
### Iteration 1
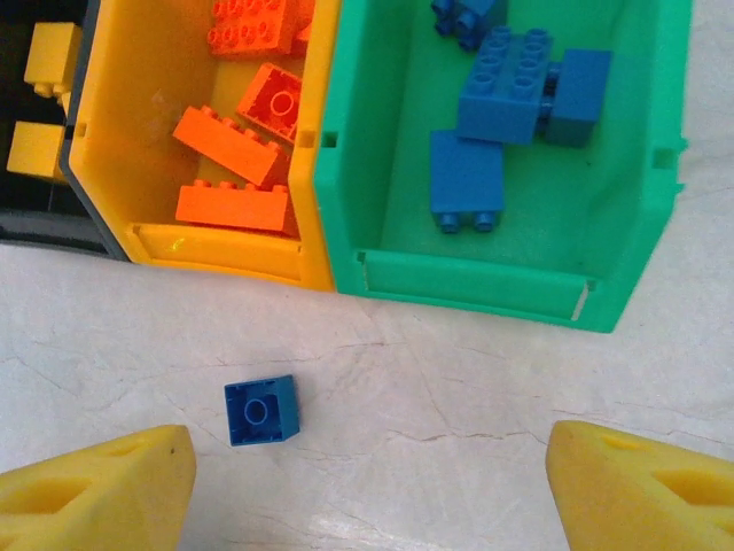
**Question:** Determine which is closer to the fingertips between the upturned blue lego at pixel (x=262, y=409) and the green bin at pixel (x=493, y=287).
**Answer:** the green bin

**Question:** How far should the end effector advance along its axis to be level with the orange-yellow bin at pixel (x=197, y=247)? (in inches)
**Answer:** 5.5 in


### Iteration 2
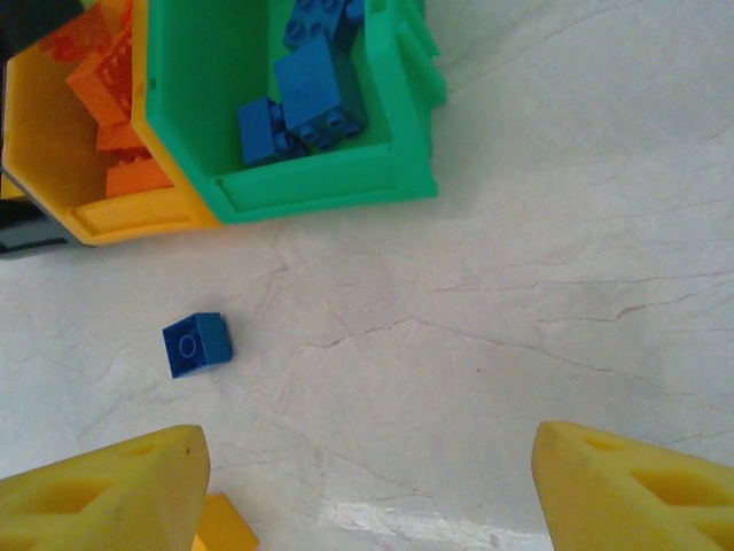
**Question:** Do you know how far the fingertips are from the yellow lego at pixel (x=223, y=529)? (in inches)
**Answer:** 8.2 in

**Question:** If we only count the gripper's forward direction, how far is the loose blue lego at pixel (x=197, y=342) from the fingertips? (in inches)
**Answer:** 6.0 in


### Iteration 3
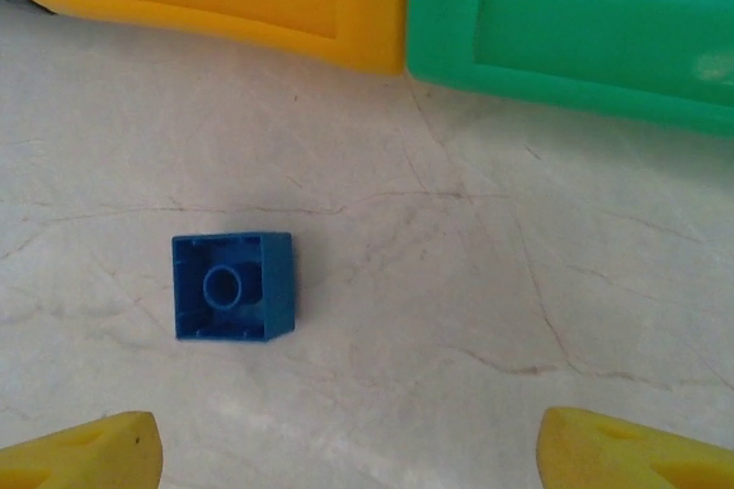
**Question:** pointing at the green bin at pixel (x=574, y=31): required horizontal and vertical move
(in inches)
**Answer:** right: 1.7 in and up: 2.7 in

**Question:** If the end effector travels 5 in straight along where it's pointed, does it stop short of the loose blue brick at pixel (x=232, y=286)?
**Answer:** no


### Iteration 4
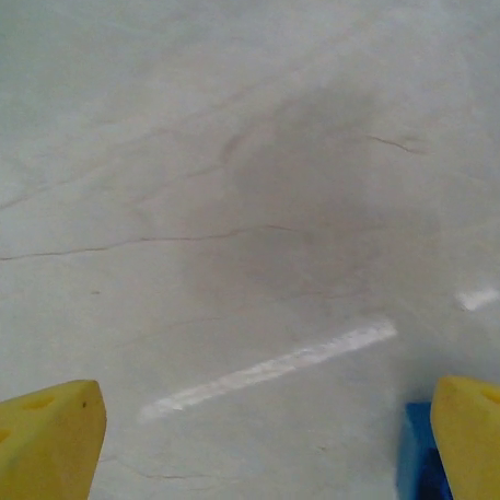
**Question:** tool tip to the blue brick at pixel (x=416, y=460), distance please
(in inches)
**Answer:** 2.5 in


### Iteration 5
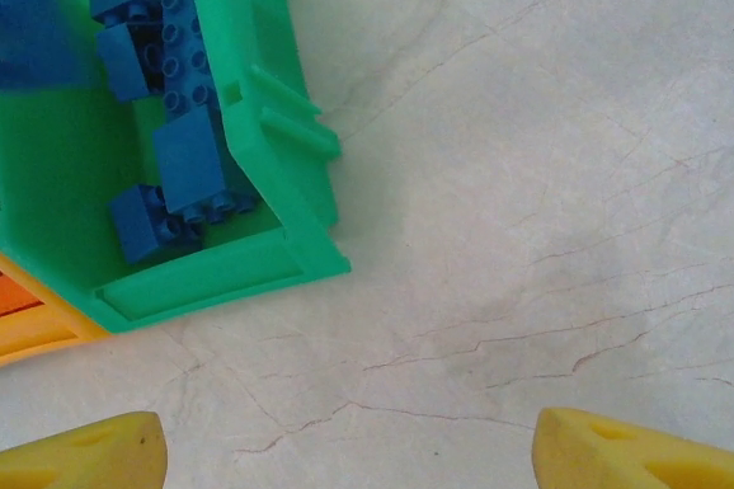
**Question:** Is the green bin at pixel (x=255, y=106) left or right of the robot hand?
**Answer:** left


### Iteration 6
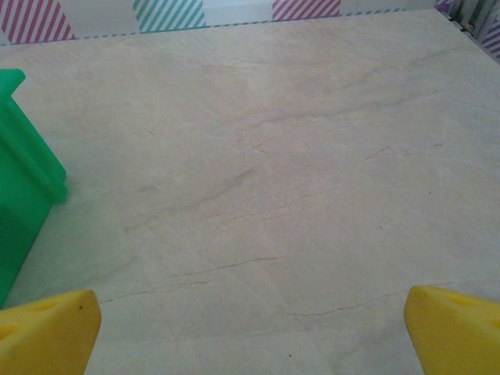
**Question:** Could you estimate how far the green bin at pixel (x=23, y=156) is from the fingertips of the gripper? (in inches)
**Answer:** 6.2 in

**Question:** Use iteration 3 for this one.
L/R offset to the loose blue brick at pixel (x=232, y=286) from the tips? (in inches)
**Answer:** left: 1.4 in

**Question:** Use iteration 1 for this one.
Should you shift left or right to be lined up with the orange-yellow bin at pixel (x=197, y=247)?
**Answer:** left

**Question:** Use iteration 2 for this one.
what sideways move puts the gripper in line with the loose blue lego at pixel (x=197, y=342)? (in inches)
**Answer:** left: 3.9 in

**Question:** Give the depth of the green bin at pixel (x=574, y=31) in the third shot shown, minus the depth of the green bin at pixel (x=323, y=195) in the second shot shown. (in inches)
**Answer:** -4.5 in

